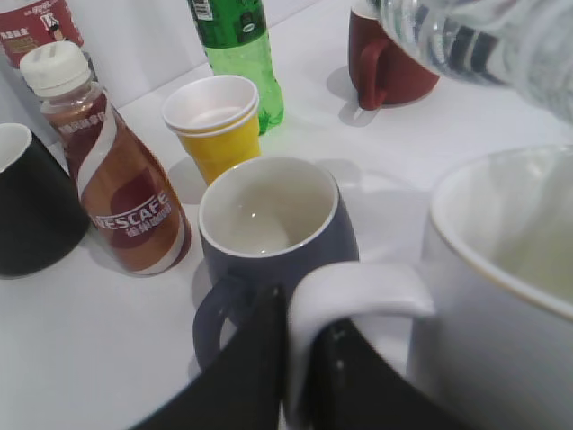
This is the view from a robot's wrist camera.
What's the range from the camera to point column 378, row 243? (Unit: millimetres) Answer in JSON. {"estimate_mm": 308}
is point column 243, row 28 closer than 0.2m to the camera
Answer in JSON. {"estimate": false}
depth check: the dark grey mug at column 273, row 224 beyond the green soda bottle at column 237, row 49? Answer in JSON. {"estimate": false}
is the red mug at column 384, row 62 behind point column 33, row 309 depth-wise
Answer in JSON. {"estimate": true}
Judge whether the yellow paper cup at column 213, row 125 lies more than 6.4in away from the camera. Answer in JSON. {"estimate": true}
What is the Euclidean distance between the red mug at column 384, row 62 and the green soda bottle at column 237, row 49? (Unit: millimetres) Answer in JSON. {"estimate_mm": 131}
